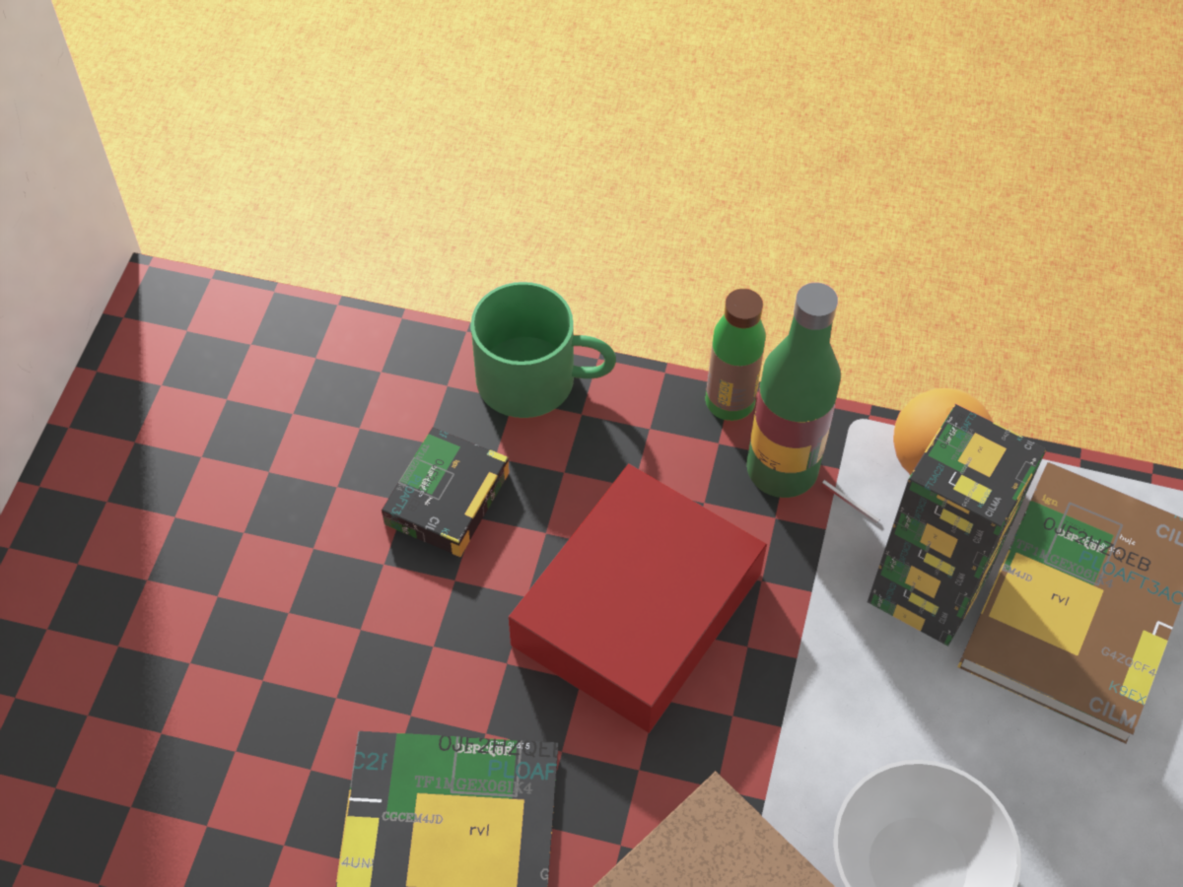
Operator: Please give distance of the spot at (268,829) from the bottle at (736,356).
Robot: 1.7 feet
Operator: From where this photo was taken, how far away is the box at (953,522)?
Robot: 3.8 feet
Operator: Next, the distance between the box at (953,522) and the book at (1082,603).
Robot: 0.7 feet
Operator: Is the book at (1082,603) further away from the camera than the spot at (772,339)?
Robot: No
Operator: Pick the farther one: the bottle at (736,356) or the spot at (726,847).
Robot: The bottle at (736,356)
